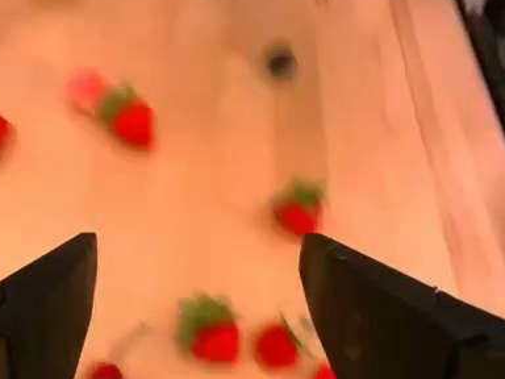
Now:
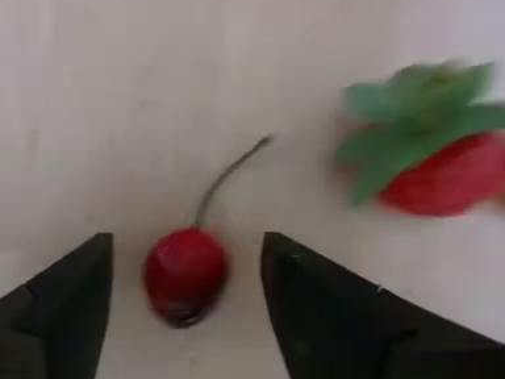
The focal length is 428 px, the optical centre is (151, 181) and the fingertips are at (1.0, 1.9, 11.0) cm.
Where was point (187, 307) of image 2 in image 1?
out of view
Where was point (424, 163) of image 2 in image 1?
[205, 333]
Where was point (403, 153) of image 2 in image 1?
[195, 328]
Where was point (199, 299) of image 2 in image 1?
out of view
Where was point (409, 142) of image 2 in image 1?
[197, 324]
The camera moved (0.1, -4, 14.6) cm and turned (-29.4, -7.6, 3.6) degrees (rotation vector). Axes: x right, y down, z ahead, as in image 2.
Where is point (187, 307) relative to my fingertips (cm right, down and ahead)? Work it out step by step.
In image 1: out of view, so can't triangulate
Depth: about 10.3 cm
Right of the camera = (x - centre x) * depth / focal length = (187 - 151) * 10.3 / 428 = 0.9 cm
Down from the camera = (y - centre y) * depth / focal length = (307 - 181) * 10.3 / 428 = 3.0 cm
From the fingertips = (right, down, depth) - fingertips = (0.9, 3.0, 10.3) - (1.0, 1.9, 11.0) = (-0.1, 1.1, -0.7) cm
If I closed now, would that point be between the fingertips? yes
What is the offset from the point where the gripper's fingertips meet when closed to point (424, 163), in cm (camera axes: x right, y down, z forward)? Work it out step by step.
In image 1: (205, 333)
Lens distortion: small
Without the rotation = (205, 333) rotated by (29.4, 7.6, -3.6) degrees = (264, 102)
Parallax in x = 264 - 424 = -160 px
Pixels from centre = 264 - 151 = 113 px
Depth = (focal length * move right - pixels from centre * move ahead) / parallax = (428 * 0.1 - 113 * 14.6) / (-160) = (42.8 - 1649.8) / (-160) = -1607 / (-160) = 10.0 cm
Right of the camera = (x - centre x) * depth / focal length = (424 - 151) * 10.0 / 428 = 6.4 cm
Down from the camera = (y - centre y) * depth / focal length = (163 - 181) * 10.0 / 428 = -0.4 cm
From the fingertips = (right, down, depth) - fingertips = (6.4, -0.4, 10.0) - (1.0, 1.9, 11.0) = (5.4, -2.3, -1.0) cm
If I closed now, would that point be between the fingertips? no
